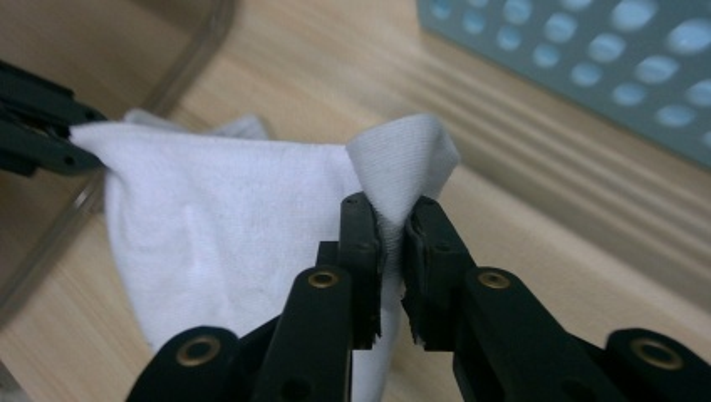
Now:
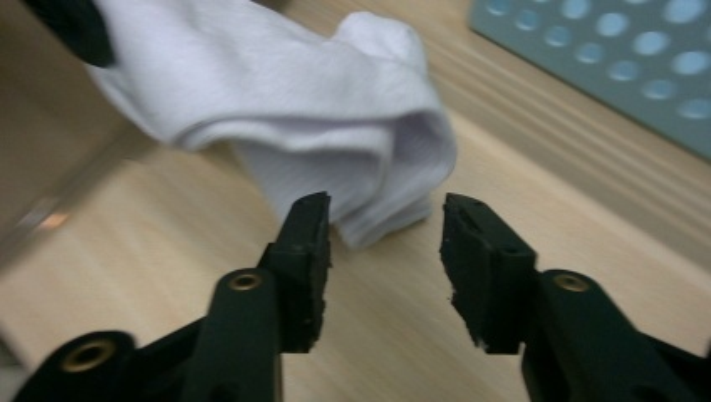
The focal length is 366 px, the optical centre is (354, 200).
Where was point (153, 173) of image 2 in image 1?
hidden
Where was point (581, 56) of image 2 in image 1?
[538, 57]
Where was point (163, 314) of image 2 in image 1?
[139, 359]
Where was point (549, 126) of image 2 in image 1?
[511, 138]
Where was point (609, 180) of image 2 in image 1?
[578, 196]
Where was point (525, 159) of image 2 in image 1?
[483, 180]
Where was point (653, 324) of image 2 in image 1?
hidden
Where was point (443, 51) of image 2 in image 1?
[395, 59]
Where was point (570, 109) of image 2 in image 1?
[537, 115]
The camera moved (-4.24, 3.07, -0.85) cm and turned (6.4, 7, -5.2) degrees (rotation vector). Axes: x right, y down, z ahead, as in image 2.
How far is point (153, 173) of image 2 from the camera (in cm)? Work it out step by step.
Same point in image 1: hidden, so can't triangulate
Estimated depth ~ 16.8 cm
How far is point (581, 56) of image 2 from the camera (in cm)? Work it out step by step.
Same point in image 1: (538, 57)
Lens distortion: small
Without the rotation = (538, 57) rotated by (-6.4, -7, 5.2) degrees = (489, 122)
Parallax in x = 489 - 581 = -92 px
Pixels from centre = 489 - 354 = 135 px
Depth = (focal length * move right - pixels from centre * move ahead) / parallax = (366 * (-4.24) - 135 * (-0.85)) / (-92) = (-1551.84 - (-114.75)) / (-92) = -1437.09 / (-92) = 15.6 cm
